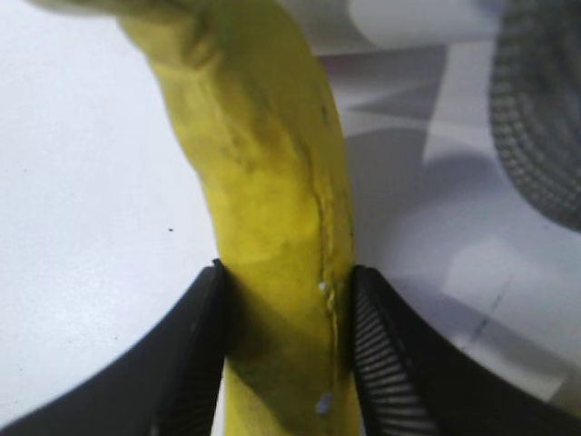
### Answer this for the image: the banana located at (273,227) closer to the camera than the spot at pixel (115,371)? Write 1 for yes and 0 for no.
0

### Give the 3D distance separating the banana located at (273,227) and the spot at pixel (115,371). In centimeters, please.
4.1 centimeters

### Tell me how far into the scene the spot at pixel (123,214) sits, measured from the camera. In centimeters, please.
16.2 centimeters

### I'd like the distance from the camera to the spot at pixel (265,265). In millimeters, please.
99 millimeters

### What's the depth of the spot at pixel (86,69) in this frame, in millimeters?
161 millimeters

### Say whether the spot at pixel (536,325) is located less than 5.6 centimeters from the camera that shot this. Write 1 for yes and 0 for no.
0

